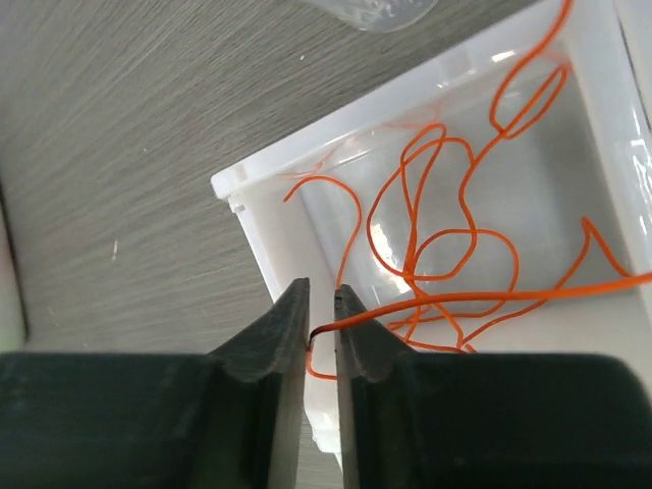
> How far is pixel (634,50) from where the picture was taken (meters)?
~0.089 m.
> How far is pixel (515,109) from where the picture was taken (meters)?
~0.170 m.
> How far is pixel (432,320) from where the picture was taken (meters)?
~0.219 m.
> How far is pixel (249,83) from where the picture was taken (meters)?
~0.238 m.
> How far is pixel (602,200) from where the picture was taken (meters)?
~0.164 m.
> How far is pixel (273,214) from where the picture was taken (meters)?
~0.217 m.
